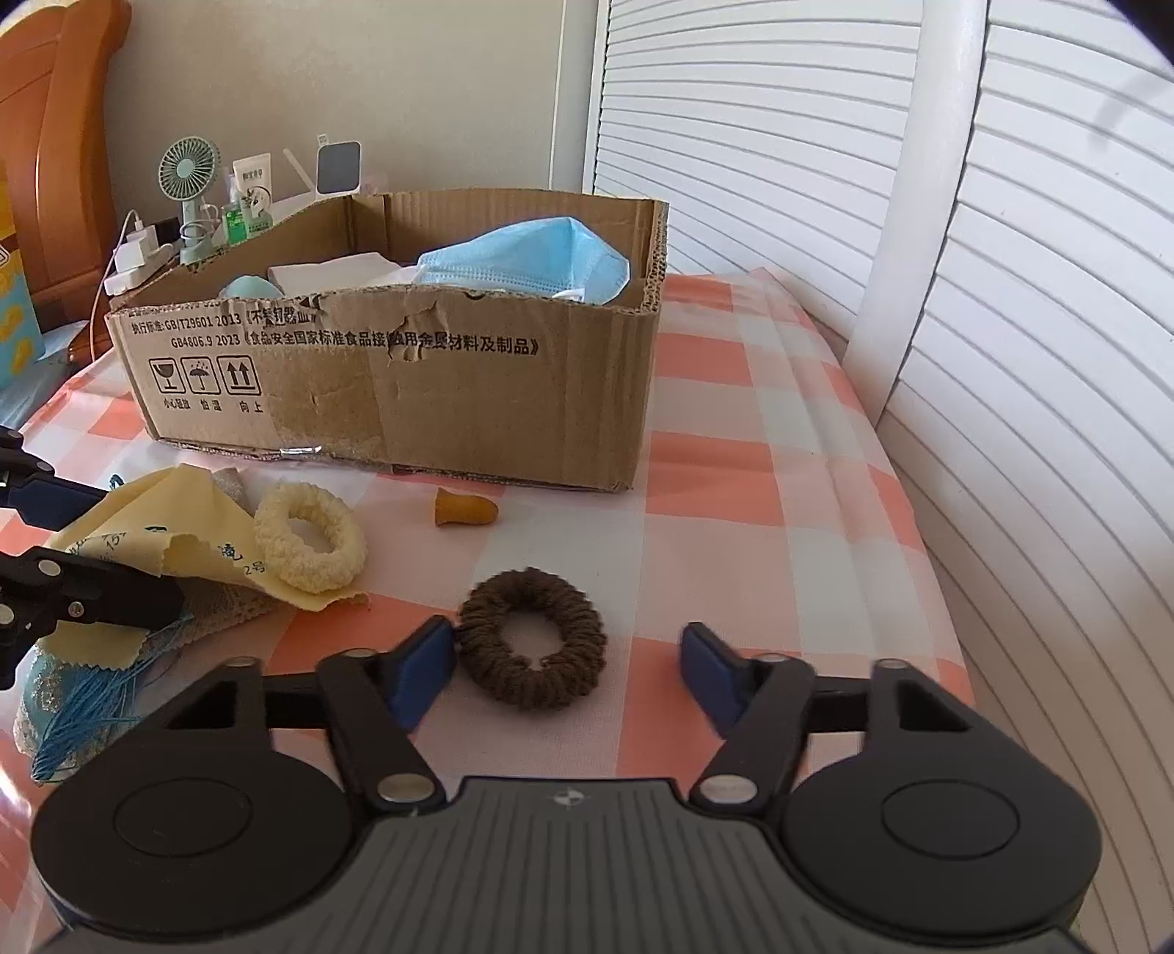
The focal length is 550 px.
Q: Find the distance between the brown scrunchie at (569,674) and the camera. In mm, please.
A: 146 millimetres
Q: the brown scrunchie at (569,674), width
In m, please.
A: 0.044 metres
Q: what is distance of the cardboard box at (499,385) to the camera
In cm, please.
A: 18.3 centimetres
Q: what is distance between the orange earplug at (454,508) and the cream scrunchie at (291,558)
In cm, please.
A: 6.3 centimetres
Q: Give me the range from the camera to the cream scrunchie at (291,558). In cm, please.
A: 15.8 centimetres
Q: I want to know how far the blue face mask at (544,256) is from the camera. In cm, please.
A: 29.8 centimetres
